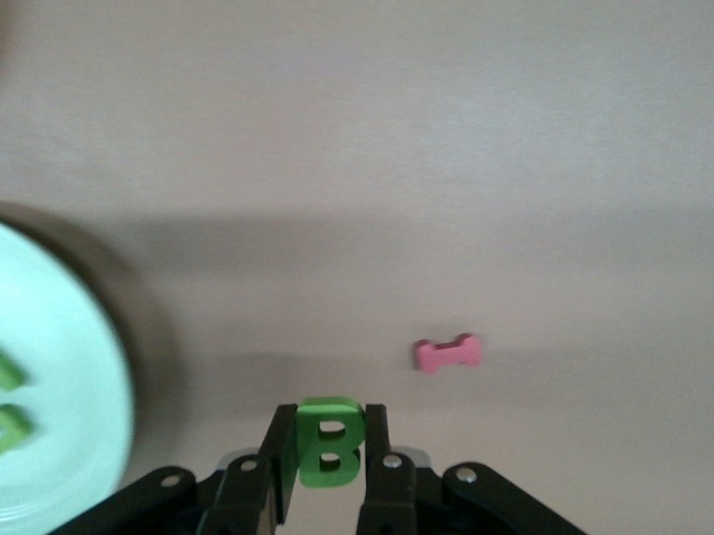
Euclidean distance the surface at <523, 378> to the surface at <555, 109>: 14 centimetres
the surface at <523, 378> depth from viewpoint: 23 centimetres
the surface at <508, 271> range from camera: 22 centimetres
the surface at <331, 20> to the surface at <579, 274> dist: 18 centimetres
